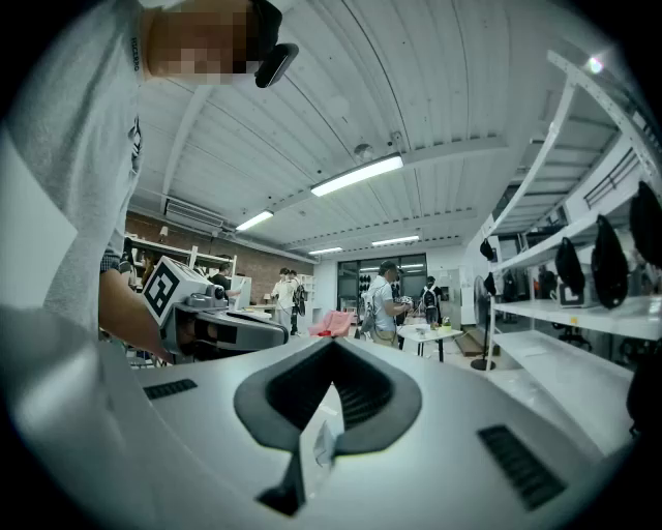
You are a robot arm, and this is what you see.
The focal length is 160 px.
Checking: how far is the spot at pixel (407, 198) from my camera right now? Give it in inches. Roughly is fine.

101

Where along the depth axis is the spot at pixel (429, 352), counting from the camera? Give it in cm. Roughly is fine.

250

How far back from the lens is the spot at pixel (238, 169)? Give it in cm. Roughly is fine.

190

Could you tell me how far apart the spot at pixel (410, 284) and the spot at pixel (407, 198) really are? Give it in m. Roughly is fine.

3.21

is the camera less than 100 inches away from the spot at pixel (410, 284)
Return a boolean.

False

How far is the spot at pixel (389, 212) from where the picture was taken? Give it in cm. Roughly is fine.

314

